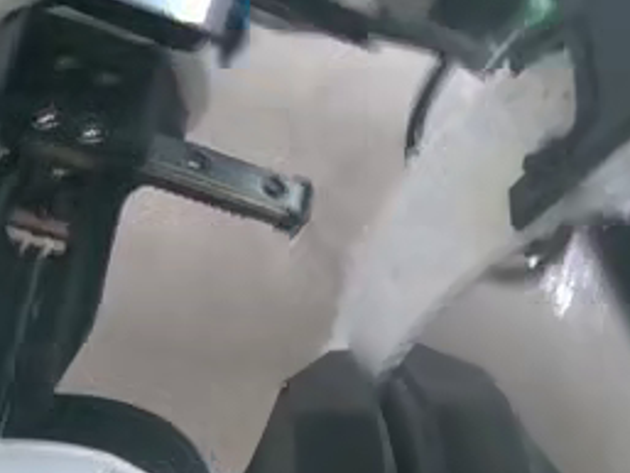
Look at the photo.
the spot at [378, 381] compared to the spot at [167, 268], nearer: the spot at [378, 381]
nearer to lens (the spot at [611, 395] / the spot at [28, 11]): the spot at [28, 11]
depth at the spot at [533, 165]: 8.2 cm
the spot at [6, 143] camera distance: 21.2 cm
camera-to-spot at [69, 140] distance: 21.2 cm
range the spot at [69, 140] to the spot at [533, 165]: 14.9 cm
